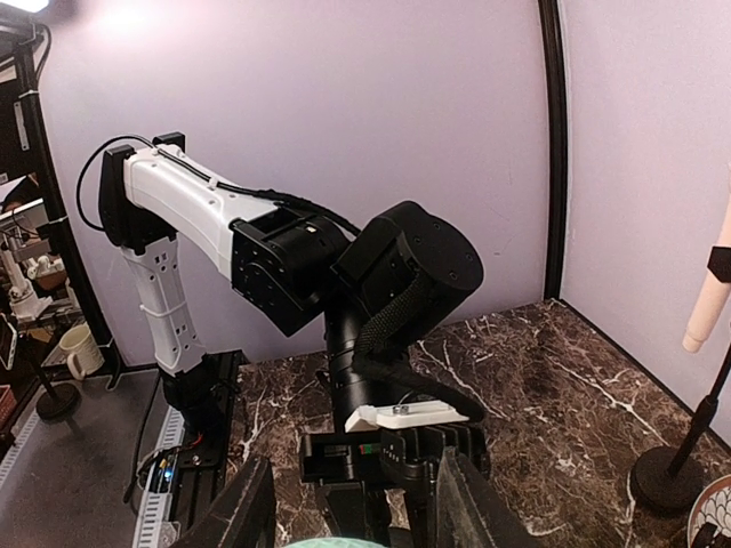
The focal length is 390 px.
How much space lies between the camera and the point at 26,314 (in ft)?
3.224

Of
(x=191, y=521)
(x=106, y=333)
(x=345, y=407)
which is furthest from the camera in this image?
(x=106, y=333)

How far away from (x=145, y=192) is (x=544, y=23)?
2.534 ft

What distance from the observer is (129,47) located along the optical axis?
20.79 inches

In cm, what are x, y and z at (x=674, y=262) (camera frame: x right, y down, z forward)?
(50.7, -2.1, 47.8)

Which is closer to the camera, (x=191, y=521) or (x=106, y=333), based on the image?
(x=191, y=521)

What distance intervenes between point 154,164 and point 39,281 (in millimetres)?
1105

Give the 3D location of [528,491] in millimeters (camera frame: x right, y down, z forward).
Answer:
(219, 273, 409)

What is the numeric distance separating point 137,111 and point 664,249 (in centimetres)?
92.4

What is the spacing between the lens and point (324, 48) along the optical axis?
0.595 m

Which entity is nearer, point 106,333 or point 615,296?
point 615,296

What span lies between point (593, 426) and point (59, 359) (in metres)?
1.167

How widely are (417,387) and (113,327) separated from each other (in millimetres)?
749

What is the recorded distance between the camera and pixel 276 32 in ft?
1.871

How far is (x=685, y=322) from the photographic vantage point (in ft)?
1.529

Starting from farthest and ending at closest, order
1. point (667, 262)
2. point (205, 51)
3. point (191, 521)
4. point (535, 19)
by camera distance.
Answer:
1. point (535, 19)
2. point (205, 51)
3. point (667, 262)
4. point (191, 521)

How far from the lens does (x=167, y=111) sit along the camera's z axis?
23.22 inches

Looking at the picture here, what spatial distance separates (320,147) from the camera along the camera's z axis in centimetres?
66.3

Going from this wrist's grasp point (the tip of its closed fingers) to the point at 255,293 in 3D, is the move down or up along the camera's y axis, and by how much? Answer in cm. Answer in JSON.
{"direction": "up", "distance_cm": 3.8}

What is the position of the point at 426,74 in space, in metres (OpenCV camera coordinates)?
(0.130, -0.363, 0.639)

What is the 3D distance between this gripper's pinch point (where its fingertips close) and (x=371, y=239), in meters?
0.149

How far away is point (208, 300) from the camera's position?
2.440ft

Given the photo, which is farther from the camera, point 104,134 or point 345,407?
point 104,134

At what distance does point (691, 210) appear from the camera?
0.426 meters

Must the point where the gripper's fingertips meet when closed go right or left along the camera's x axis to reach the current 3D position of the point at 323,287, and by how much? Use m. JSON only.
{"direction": "left", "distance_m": 0.021}

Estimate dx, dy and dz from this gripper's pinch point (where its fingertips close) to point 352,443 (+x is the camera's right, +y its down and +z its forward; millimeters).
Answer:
(-2, 39, 104)

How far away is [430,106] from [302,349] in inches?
21.55
